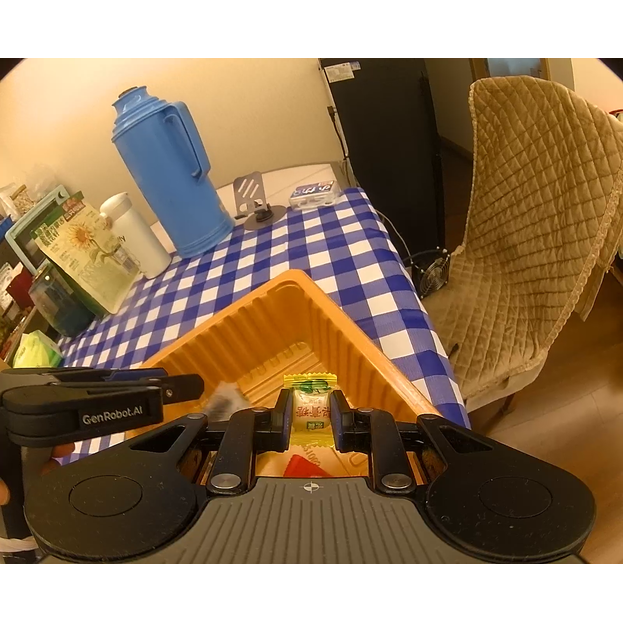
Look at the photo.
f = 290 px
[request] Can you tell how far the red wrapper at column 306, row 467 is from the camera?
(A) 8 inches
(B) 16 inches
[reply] (A) 8 inches
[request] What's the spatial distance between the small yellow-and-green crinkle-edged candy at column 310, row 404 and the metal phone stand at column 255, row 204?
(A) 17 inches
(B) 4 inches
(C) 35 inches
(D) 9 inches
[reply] (A) 17 inches
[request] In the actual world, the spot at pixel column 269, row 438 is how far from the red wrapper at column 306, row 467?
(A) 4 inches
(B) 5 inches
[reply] (B) 5 inches
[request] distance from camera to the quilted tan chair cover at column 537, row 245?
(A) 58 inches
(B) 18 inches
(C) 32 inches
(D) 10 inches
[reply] (B) 18 inches
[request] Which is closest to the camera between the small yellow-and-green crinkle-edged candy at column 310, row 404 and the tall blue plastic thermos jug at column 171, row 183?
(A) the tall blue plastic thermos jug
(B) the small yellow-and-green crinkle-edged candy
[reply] (B) the small yellow-and-green crinkle-edged candy
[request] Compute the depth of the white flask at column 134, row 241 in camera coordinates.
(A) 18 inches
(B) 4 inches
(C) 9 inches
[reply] (A) 18 inches
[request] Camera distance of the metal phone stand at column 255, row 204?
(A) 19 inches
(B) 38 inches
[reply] (A) 19 inches
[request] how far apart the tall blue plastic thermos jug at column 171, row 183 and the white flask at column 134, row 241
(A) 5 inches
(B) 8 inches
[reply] (A) 5 inches
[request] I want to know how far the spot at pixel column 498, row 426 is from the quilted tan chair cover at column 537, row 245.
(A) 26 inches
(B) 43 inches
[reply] (A) 26 inches
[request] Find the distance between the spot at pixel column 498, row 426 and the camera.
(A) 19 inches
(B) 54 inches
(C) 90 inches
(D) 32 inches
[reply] (D) 32 inches
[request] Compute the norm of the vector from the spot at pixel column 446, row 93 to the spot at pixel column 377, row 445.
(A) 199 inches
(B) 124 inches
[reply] (B) 124 inches
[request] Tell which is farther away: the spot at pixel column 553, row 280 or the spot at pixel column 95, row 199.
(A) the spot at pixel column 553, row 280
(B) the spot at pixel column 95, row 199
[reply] (B) the spot at pixel column 95, row 199
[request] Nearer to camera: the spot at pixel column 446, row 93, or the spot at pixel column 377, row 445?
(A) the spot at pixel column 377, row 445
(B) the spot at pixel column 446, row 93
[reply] (A) the spot at pixel column 377, row 445
